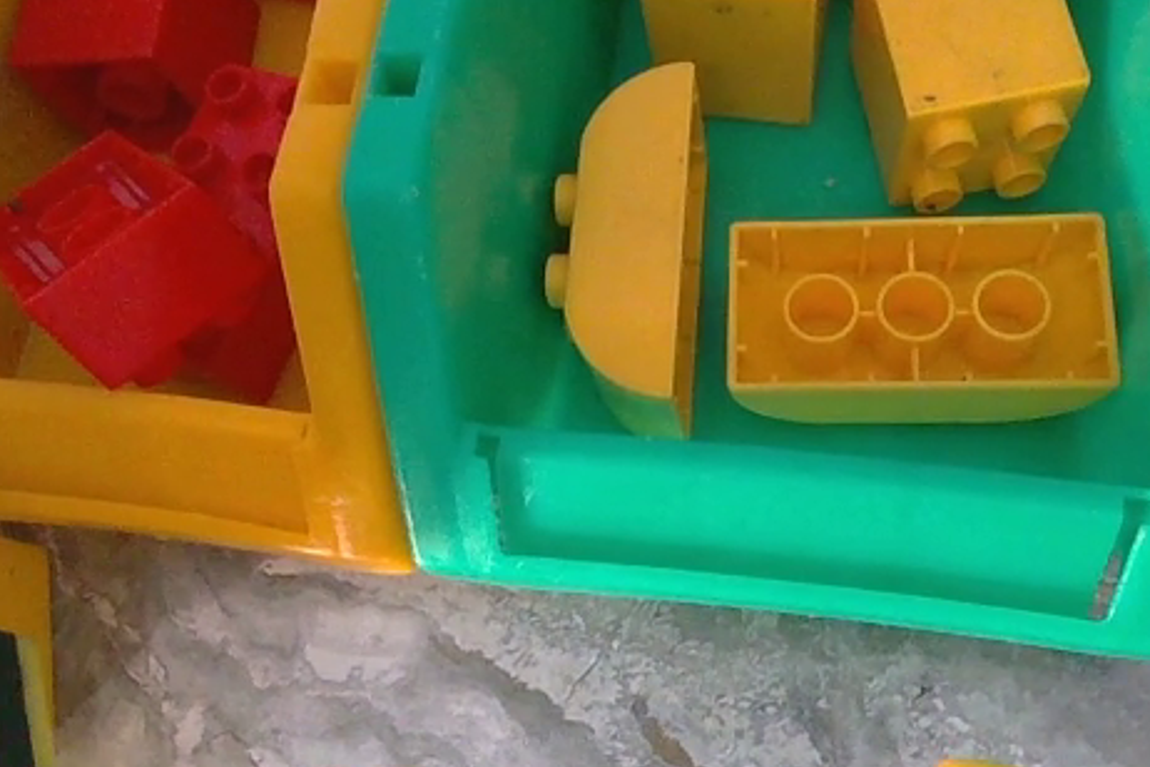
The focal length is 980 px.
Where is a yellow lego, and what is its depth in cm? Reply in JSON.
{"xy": [904, 319], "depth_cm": 17.1}
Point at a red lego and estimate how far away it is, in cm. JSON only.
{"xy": [135, 11], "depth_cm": 19.3}
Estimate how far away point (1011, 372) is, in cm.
16.5
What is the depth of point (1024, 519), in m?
0.14
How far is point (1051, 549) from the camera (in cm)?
13.7
